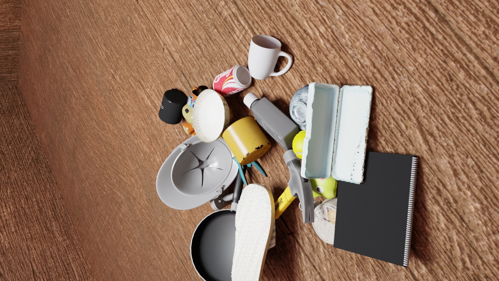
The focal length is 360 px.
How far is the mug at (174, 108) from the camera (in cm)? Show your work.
Endpoints: (178, 89), (168, 124)
True span ≈ 12.0 cm
Apparent span = sqrt((178 - 168)^2 + (124 - 89)^2) = 36 px
Distance = focal length * true span / apparent span = 360 * 12.0 / 36 = 120.0 cm
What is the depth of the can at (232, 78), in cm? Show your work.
Endpoints: (212, 88), (249, 70)
True span ≈ 10.8 cm
Apparent span = sqrt((249 - 212)^2 + (88 - 70)^2) = 41 px
Distance = focal length * true span / apparent span = 360 * 10.8 / 41 = 94.8 cm
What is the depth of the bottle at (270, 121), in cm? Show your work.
Endpoints: (246, 94), (292, 140)
True span ≈ 15.8 cm
Apparent span = sqrt((292 - 246)^2 + (140 - 94)^2) = 65 px
Distance = focal length * true span / apparent span = 360 * 15.8 / 65 = 87.5 cm
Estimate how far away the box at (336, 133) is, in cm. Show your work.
Endpoints: (346, 85), (337, 180)
True span ≈ 19.3 cm
Apparent span = sqrt((346 - 337)^2 + (180 - 85)^2) = 95 px
Distance = focal length * true span / apparent span = 360 * 19.3 / 95 = 73.1 cm
